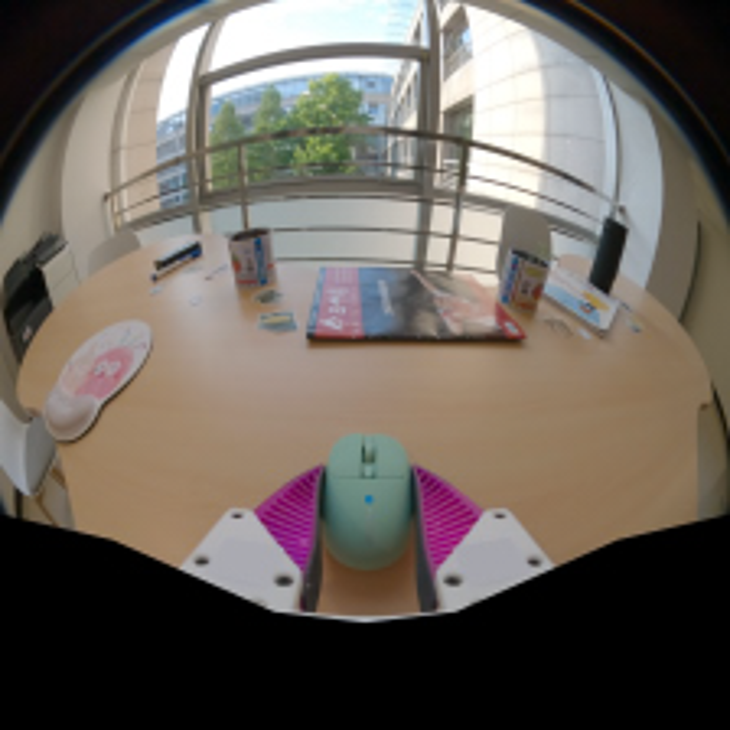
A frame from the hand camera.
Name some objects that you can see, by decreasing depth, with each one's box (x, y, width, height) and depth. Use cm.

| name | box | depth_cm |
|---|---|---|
| white chair | [495, 205, 56, 72] | 113.4 |
| magazine | [544, 267, 75, 69] | 46.2 |
| printed mug | [228, 228, 49, 59] | 38.4 |
| magazine | [306, 267, 219, 75] | 38.0 |
| printed mug | [499, 248, 49, 62] | 36.5 |
| small card | [257, 310, 40, 22] | 35.0 |

